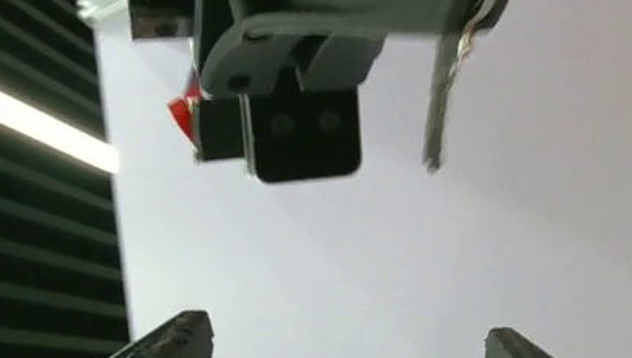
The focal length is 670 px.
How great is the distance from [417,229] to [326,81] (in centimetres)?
59.4

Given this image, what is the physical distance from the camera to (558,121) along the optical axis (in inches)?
30.01

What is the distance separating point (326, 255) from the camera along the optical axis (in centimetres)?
82.2

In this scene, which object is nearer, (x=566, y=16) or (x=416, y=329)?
(x=416, y=329)

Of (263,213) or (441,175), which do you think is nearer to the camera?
(441,175)

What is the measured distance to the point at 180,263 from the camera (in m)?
0.902

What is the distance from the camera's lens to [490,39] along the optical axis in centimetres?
82.7

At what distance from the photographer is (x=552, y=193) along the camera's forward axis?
73.9cm

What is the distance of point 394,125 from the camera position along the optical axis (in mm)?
841

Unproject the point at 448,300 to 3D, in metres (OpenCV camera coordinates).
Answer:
(0.152, 0.138, 0.745)

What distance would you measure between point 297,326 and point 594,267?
351mm

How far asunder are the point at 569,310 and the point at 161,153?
58.9 cm

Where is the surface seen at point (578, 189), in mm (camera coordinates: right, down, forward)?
(292, 11, 729)

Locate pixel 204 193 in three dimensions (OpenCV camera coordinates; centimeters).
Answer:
(-15.0, 2.2, 92.2)

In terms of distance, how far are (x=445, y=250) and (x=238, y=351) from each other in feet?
0.947

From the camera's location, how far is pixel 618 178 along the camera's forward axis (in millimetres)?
715

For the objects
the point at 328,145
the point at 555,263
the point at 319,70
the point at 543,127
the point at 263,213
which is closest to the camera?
the point at 319,70

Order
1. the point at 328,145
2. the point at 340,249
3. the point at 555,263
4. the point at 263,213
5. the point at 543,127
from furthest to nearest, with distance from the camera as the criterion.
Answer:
the point at 263,213, the point at 340,249, the point at 543,127, the point at 555,263, the point at 328,145

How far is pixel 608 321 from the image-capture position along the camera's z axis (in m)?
0.671

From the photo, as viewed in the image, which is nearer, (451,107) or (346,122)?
(346,122)

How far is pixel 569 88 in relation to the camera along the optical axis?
769mm

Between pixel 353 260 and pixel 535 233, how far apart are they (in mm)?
216

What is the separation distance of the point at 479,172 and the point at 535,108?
9.8 centimetres
